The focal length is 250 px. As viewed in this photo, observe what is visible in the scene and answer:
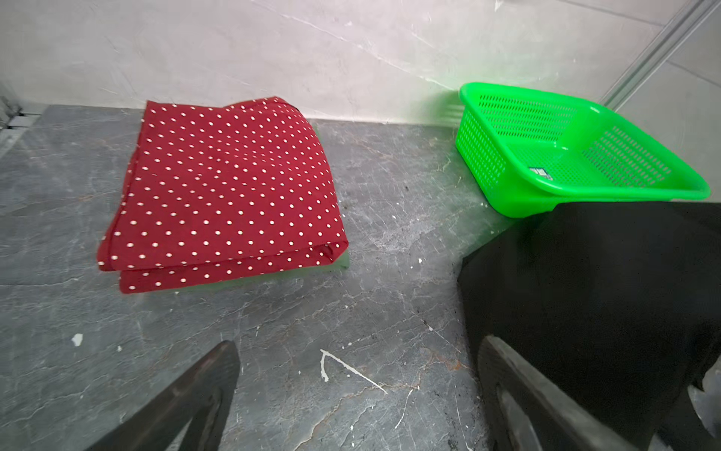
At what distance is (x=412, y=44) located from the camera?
437 mm

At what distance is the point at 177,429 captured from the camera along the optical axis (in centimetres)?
6.5

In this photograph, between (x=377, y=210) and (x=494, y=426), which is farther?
(x=377, y=210)

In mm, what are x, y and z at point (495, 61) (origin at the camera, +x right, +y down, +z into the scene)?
(264, -282, 493)

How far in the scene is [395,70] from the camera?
0.463 m

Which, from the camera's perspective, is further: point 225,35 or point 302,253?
point 225,35

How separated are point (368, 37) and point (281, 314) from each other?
0.409 metres

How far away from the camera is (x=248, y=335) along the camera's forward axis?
0.236 metres

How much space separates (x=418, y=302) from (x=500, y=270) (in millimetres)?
94

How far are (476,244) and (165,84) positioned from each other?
1.725ft

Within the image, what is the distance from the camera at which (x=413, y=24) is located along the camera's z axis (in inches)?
16.36

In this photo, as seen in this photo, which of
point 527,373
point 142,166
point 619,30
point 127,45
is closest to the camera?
point 527,373

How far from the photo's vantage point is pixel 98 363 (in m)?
0.203

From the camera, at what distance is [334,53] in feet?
1.372

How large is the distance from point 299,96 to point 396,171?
217 millimetres

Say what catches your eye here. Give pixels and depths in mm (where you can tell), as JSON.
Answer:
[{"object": "red polka-dot skirt", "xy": [226, 186], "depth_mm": 244}, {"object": "green basket", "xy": [479, 156], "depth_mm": 415}, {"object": "olive green skirt", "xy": [344, 260]}]

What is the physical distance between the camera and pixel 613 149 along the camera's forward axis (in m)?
0.502

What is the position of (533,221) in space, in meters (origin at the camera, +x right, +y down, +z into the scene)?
(0.189, 0.006, 0.276)
